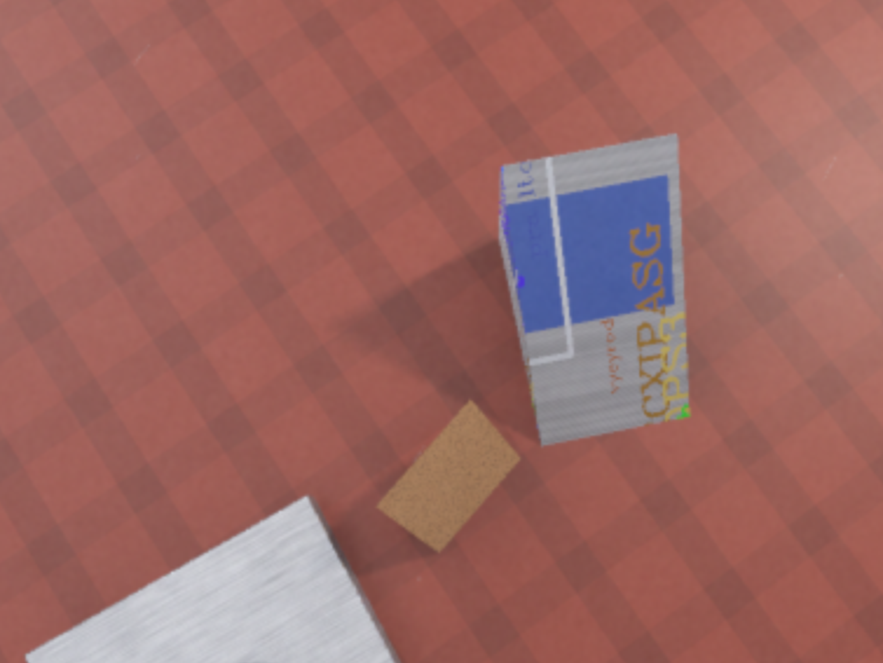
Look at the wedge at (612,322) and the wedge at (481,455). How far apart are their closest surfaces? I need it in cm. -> 0.8
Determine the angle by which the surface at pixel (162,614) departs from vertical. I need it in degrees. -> 90
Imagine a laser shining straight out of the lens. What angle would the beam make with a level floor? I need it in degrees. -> 79
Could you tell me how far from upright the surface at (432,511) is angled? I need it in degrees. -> 23
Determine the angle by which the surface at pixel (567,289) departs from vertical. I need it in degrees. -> 44
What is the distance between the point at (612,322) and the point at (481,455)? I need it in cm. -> 6.1
